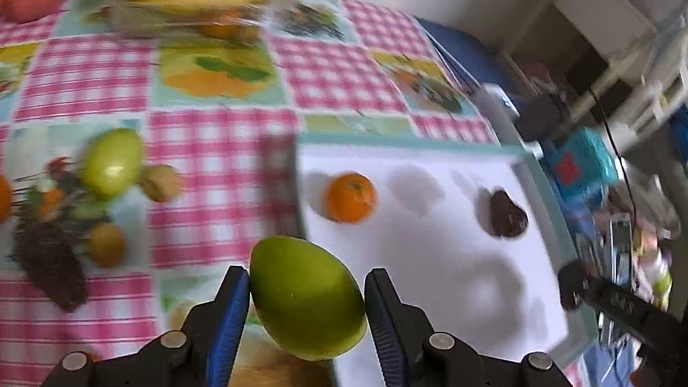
Tell me how wide the green apple @ column 308, row 299 is. Give it in millimetres. Tell me briefly.
35 millimeters, roughly.

how far away is the green apple @ column 308, row 299 from the dark brown fruit @ column 508, row 219
Give it in millimetres. Tell me briefly.
About 240 millimeters.

Now determine: the dark brown fruit @ column 508, row 219 or the green apple @ column 308, row 299, which is farther from the camera? Tell me briefly.
My answer is the dark brown fruit.

